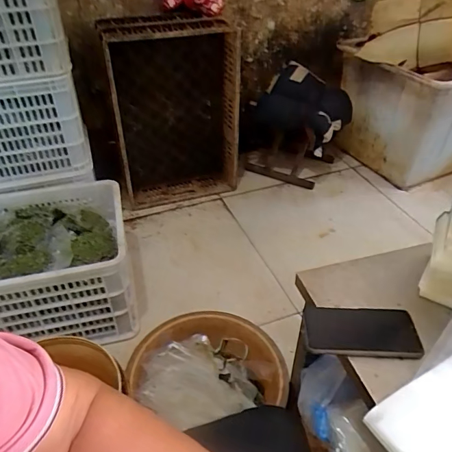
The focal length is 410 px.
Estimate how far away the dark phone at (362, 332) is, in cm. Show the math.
Edge pixels: (302, 328), (418, 335)
Real size across the line of sight ≈ 16.4 cm
Size in pixels = sqrt((418 - 302)^2 + (335 - 328)^2) = 116 px
Distance = focal length * real size / size in pixels = 410 * 16.4 / 116 = 58.0 cm
